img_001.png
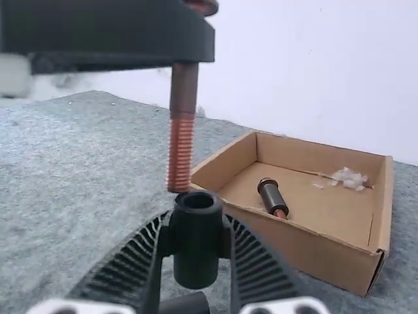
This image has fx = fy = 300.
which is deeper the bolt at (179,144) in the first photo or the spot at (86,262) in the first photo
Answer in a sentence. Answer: Given the bolt at (179,144) in the first photo and the spot at (86,262) in the first photo, the farther one from the lens is the spot at (86,262) in the first photo.
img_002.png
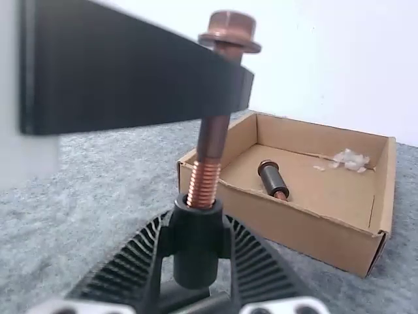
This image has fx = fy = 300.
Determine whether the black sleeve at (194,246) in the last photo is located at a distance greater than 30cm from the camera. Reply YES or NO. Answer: NO
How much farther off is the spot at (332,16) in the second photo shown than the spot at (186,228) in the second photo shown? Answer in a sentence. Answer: Along the depth axis, the spot at (332,16) in the second photo shown lies beyond the spot at (186,228) in the second photo shown by 36.6cm.
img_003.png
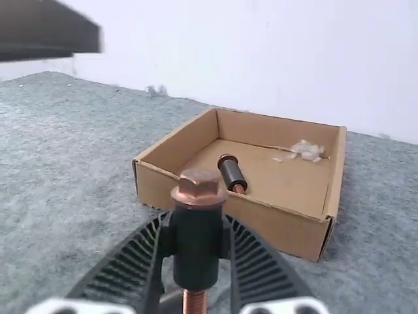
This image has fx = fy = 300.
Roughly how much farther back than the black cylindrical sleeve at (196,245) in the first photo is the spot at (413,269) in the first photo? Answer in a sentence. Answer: From the viewpoint, the spot at (413,269) in the first photo is farther than the black cylindrical sleeve at (196,245) in the first photo by approximately 12.3cm.
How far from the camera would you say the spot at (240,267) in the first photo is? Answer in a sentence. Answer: The spot at (240,267) in the first photo is at a depth of 9.2cm.
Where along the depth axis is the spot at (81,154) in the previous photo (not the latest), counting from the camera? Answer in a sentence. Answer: The range from the camera to the spot at (81,154) in the previous photo (not the latest) is 39.4cm.
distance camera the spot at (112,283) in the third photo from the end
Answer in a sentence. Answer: The distance from the camera to the spot at (112,283) in the third photo from the end is 8.4cm.
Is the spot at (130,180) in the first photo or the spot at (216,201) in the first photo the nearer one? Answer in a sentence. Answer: Out of the spot at (130,180) in the first photo and the spot at (216,201) in the first photo, closest to the camera is the spot at (216,201) in the first photo.
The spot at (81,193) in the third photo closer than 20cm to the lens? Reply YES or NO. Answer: NO
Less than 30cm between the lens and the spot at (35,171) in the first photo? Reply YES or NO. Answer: NO
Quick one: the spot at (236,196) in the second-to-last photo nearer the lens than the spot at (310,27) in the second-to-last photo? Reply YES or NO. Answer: YES
